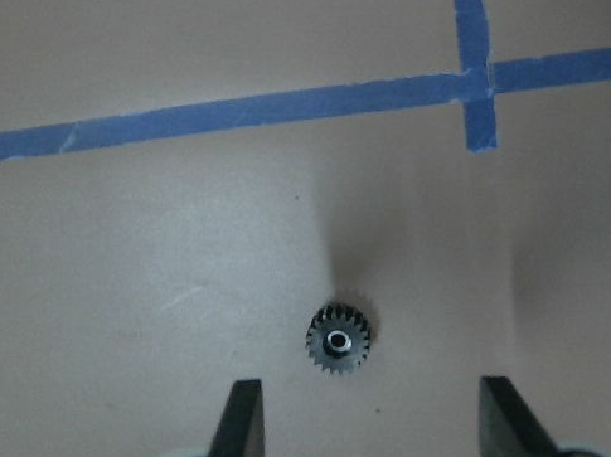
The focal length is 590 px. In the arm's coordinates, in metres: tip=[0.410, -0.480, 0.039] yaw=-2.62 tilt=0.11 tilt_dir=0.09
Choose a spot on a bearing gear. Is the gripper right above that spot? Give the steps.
Bearing gear: at (339, 332)
Going straight down, the gripper lands at: (373, 354)
Gap right in the image ≈ -0.012 m
Gap up in the image ≈ 0.010 m
Image right, in the arm's axes = (cos(yaw), sin(yaw)) = (cos(-2.62), sin(-2.62)) = (-0.867, -0.498)
Image up, in the arm's axes = (-sin(yaw), cos(yaw)) = (0.498, -0.867)
Move = gap right × image right + gap up × image up = -0.012 × (-0.867, -0.498) + 0.010 × (0.498, -0.867) = (0.015, -0.003) m
New position = tip + move = (0.410, -0.480) + (0.015, -0.003) = (0.425, -0.483) m
Distance to move = √(0.015² + (-0.003)²) = 0.015 m
Lined up (within 0.02 m)? 0.015 < 0.02, so yes
